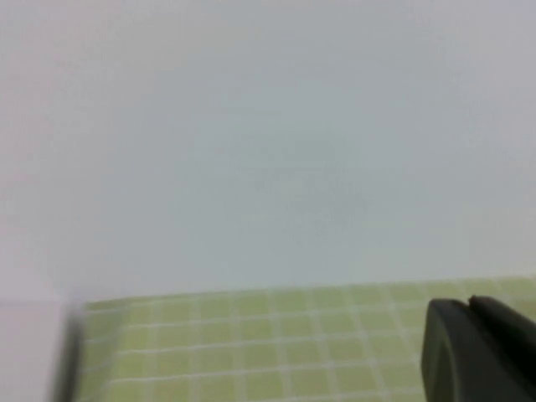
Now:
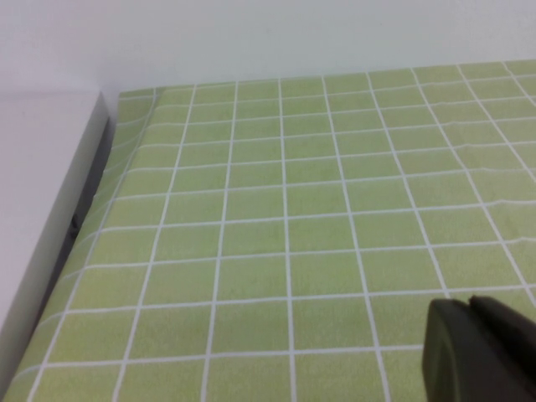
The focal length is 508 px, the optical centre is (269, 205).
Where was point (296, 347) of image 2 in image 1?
out of view
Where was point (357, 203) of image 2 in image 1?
out of view
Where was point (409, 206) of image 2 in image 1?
out of view
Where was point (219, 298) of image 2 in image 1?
out of view
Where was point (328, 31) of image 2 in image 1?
[278, 271]
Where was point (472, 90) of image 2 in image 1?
[401, 327]
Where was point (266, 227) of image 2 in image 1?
out of view
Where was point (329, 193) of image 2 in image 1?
out of view
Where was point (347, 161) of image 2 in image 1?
out of view
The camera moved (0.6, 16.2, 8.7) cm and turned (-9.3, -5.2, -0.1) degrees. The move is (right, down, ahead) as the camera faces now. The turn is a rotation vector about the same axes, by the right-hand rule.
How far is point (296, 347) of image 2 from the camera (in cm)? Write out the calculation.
In image 1: out of view, so can't triangulate
Depth: about 29.5 cm
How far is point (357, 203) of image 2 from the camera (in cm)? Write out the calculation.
In image 1: out of view, so can't triangulate
Depth: about 39.3 cm
